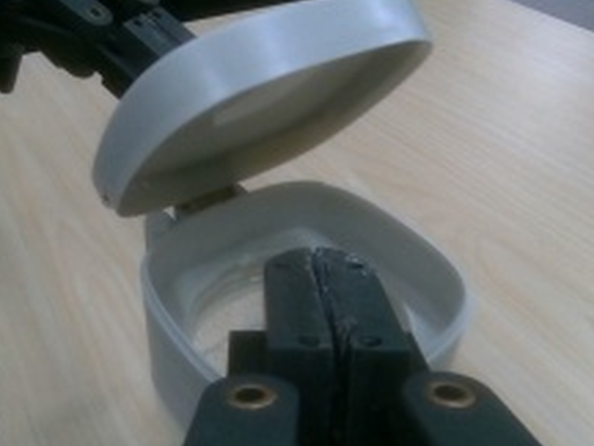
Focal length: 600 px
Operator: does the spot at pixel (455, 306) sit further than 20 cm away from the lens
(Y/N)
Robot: N
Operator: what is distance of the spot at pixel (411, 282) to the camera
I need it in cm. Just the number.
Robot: 16.1
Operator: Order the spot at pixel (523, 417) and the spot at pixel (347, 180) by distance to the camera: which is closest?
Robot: spot at pixel (523, 417)
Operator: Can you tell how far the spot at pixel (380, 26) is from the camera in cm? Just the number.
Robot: 15.9
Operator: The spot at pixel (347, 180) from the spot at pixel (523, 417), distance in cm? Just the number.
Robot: 17.6
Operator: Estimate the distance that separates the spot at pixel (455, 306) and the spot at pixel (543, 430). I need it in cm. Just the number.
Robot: 12.7
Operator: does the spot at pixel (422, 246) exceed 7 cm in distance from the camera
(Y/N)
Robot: Y
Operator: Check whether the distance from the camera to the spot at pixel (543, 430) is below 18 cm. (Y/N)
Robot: N
